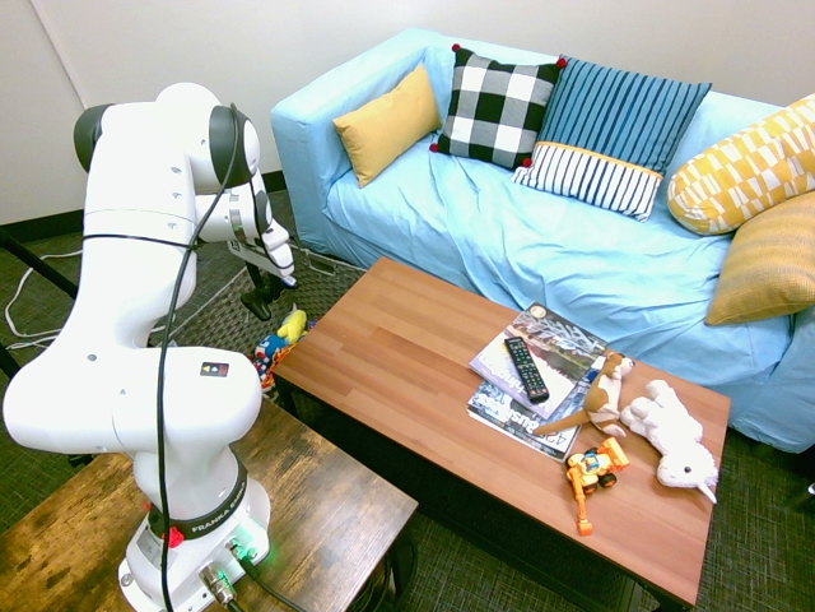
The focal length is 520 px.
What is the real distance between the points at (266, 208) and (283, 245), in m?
0.14
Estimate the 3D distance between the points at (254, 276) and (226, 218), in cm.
28.6
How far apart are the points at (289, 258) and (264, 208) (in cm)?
17.0
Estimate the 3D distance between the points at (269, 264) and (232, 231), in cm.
17.7
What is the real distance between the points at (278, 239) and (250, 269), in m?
0.17
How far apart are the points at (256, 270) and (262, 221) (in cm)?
27.5
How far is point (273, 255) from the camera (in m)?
1.17
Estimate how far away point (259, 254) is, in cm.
122.0
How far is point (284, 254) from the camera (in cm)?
118.9
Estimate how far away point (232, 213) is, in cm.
104.0
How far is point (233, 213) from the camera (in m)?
1.04
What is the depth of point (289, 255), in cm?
120.2
